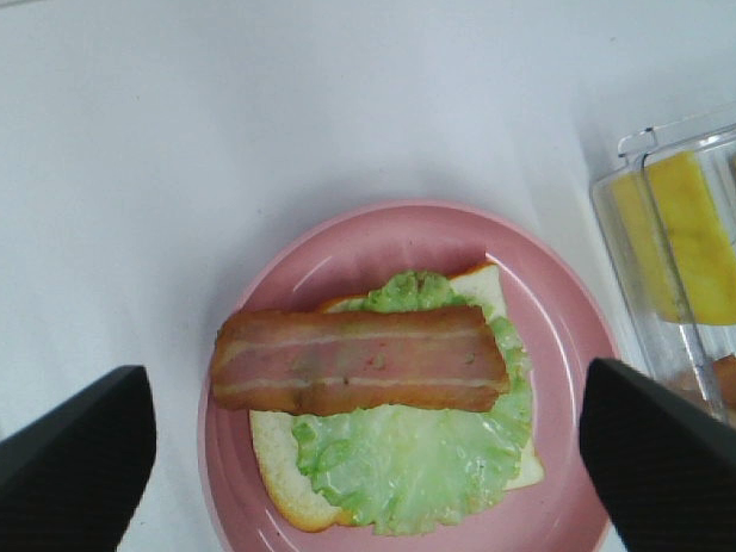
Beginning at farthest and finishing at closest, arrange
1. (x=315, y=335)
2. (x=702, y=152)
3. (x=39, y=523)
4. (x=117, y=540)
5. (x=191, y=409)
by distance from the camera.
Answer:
1. (x=702, y=152)
2. (x=191, y=409)
3. (x=315, y=335)
4. (x=117, y=540)
5. (x=39, y=523)

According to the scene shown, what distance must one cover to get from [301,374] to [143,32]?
181 millimetres

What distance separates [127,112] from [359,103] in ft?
0.376

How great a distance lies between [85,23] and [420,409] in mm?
241

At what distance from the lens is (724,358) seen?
34.2 cm

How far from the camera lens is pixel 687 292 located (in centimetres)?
28.5

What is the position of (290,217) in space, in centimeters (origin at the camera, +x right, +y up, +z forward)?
(-3.9, 3.0, 29.6)

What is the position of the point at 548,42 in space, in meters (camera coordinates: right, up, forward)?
(0.103, 0.134, 0.334)

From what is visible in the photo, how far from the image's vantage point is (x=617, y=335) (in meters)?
0.335

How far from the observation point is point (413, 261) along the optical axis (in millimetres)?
303

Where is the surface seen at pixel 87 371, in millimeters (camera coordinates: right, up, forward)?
(-127, -43, 272)

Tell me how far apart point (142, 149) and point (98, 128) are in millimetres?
22

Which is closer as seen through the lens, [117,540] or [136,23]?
[117,540]

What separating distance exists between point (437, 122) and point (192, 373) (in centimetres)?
18.0

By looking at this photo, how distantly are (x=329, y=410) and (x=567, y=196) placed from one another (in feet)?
0.592

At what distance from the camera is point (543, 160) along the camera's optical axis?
0.330 metres

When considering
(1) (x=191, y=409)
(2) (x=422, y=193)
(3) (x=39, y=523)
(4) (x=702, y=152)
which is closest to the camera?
(3) (x=39, y=523)

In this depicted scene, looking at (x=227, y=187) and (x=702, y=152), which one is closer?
(x=227, y=187)

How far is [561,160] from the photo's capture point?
1.092ft

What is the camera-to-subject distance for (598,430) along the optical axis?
116 millimetres

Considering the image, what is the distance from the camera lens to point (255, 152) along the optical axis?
293mm

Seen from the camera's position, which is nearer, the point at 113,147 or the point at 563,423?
the point at 113,147

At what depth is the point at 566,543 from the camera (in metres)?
0.301
